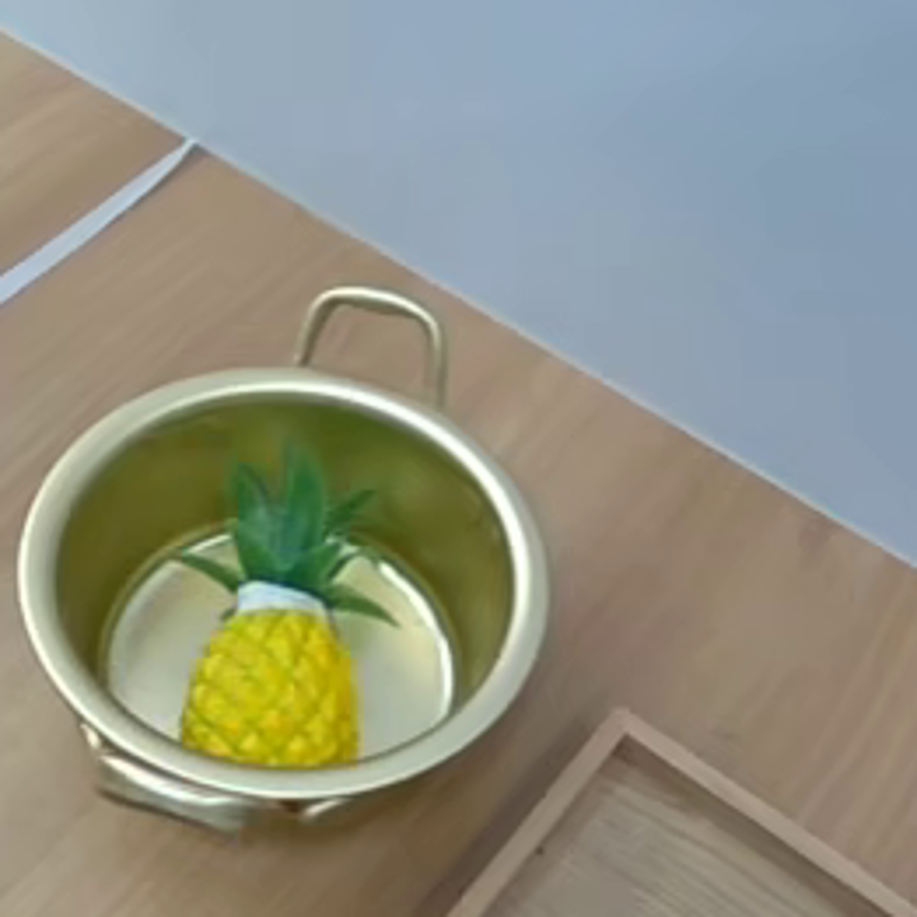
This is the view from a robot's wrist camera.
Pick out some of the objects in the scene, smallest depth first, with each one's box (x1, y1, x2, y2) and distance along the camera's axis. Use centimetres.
- yellow toy pineapple: [175, 448, 388, 766], 41.7 cm
- gold metal pot: [18, 287, 550, 833], 47.9 cm

